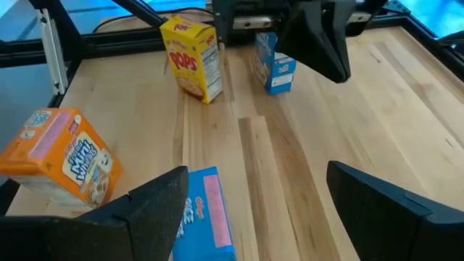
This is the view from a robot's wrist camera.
- Starting from the middle of the photo, should the arm slide right or left to touch the orange cardboard cereal box located at (56, 159)?
= left
- Suppose the photo fades out column by column, beginning on the left. Is the orange cardboard cereal box located at (56, 159) gone before the middle of the picture?
= yes
